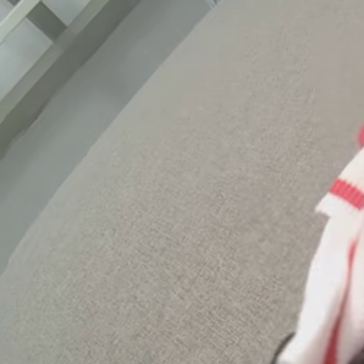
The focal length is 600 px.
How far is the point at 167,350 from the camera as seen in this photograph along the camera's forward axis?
0.874 feet

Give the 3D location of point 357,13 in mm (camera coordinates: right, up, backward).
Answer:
(95, 92, -335)

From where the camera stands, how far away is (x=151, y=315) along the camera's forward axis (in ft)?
0.96

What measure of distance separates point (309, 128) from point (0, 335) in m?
0.26

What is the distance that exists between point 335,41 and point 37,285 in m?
0.25

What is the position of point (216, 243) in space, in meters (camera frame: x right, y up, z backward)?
(0.016, -0.029, -0.285)

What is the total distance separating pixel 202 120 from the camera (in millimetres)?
393

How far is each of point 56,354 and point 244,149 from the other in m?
0.15

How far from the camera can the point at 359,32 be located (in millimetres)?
316

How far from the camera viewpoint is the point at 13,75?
1903mm

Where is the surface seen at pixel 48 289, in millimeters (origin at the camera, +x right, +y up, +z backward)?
(-85, -71, -408)

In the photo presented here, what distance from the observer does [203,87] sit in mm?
431

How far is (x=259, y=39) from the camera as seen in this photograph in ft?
1.35

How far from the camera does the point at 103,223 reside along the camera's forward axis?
406 millimetres

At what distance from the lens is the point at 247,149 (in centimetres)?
31.9
